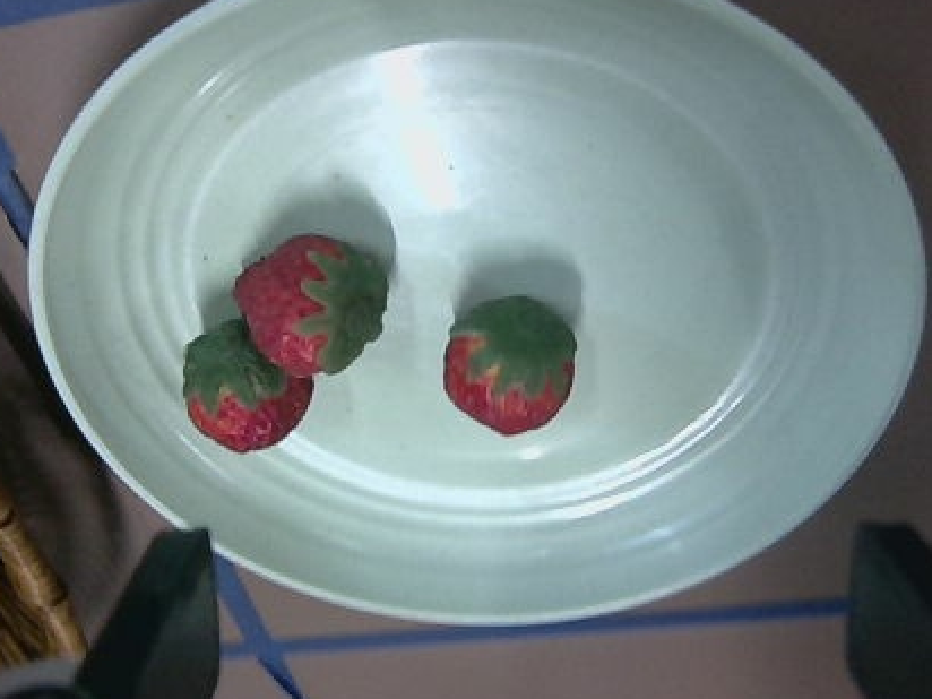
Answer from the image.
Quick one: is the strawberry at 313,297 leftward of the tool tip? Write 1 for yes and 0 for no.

1

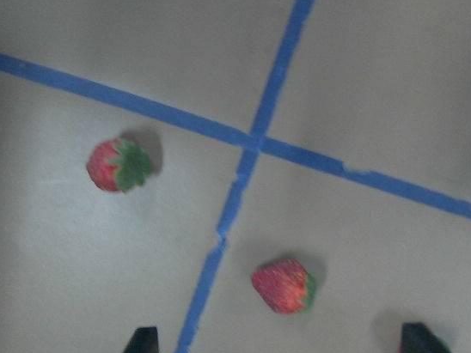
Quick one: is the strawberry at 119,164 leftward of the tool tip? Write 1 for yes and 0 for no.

1

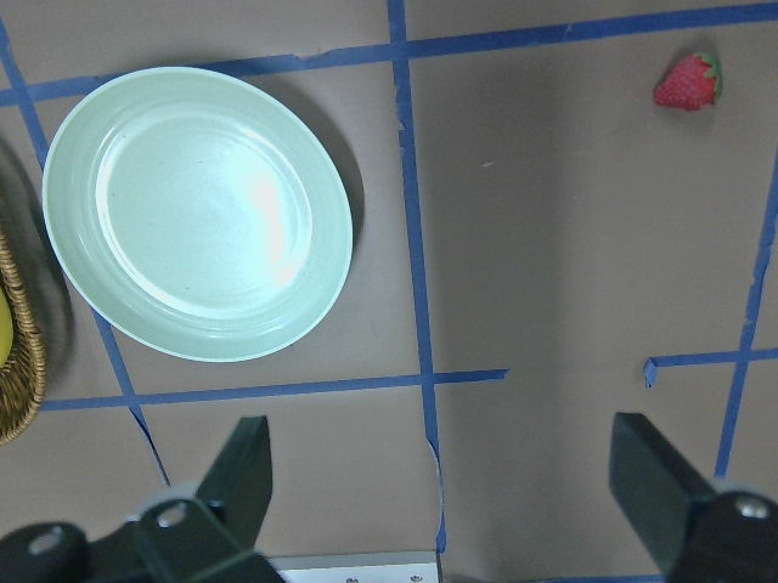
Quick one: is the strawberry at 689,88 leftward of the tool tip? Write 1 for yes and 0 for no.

0

